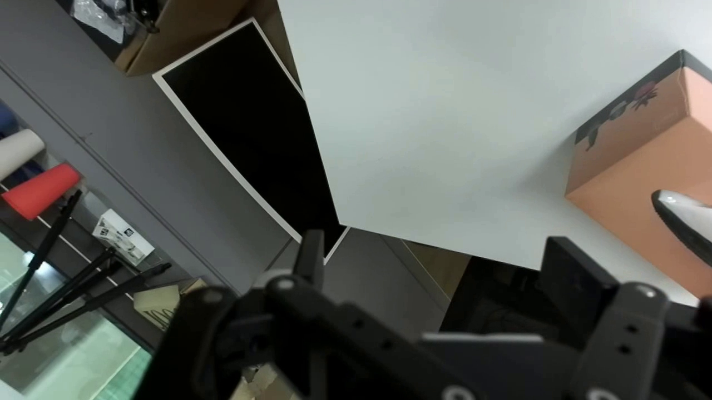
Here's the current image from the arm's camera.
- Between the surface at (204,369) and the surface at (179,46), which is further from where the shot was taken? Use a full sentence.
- In this photo, of the surface at (179,46) and the surface at (204,369), the more distant one is the surface at (179,46).
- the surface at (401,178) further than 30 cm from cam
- Yes
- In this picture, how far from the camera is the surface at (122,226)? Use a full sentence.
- The surface at (122,226) lies at roughly 124.1 cm from the camera.
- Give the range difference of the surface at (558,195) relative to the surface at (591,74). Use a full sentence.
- Seen from the camera, the surface at (558,195) lies further off than the surface at (591,74) by about 11.6 cm.
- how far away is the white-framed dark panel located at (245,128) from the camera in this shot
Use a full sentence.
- The distance from the camera to the white-framed dark panel located at (245,128) is 131.8 cm.
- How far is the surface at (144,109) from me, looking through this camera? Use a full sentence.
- The distance from the camera to the surface at (144,109) is 127.5 cm.
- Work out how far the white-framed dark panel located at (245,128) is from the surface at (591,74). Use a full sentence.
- The actual distance between the white-framed dark panel located at (245,128) and the surface at (591,74) is close to 108.9 cm.
